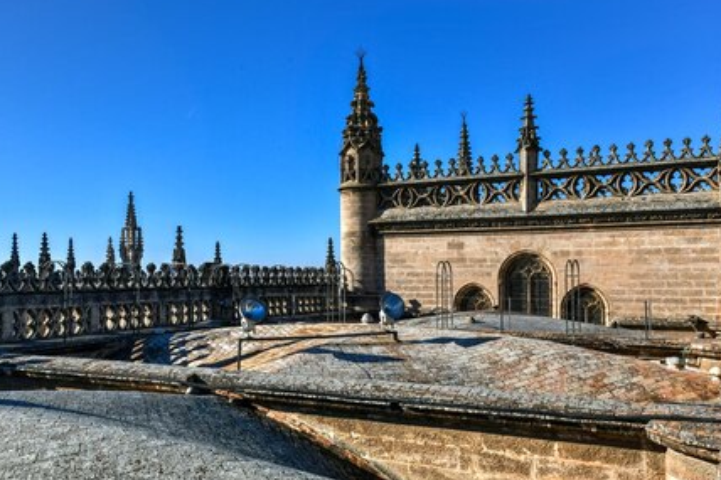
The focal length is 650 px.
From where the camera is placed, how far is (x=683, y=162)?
69.8ft

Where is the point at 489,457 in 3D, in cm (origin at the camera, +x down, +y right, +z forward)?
(220, 129, 662)

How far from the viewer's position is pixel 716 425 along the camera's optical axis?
5708 mm

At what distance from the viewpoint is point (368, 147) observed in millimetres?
25467

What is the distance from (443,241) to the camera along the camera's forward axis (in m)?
24.0

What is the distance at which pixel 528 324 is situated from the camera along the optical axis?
17634mm

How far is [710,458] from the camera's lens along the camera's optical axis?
529cm

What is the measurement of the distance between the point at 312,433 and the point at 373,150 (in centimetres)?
1923

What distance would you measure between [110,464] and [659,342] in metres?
12.6

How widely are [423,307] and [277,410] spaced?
1683 cm

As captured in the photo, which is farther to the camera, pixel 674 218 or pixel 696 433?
pixel 674 218

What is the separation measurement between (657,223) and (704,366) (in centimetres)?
896

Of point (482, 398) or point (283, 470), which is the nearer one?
point (283, 470)

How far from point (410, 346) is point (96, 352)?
22.6 feet

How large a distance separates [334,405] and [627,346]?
898 centimetres

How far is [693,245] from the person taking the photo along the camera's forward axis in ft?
67.3

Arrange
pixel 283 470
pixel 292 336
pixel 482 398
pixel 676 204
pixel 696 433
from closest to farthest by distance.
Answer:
1. pixel 283 470
2. pixel 696 433
3. pixel 482 398
4. pixel 292 336
5. pixel 676 204

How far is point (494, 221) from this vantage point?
23037 millimetres

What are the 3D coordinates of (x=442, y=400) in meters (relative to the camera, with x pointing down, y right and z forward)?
(1.63, 0.83, 6.67)

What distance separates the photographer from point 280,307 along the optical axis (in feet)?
70.5

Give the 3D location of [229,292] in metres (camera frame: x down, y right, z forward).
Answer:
(1.55, -3.88, 19.11)

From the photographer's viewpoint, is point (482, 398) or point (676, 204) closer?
point (482, 398)

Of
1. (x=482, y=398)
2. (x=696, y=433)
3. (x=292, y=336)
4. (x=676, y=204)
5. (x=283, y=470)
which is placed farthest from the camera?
(x=676, y=204)
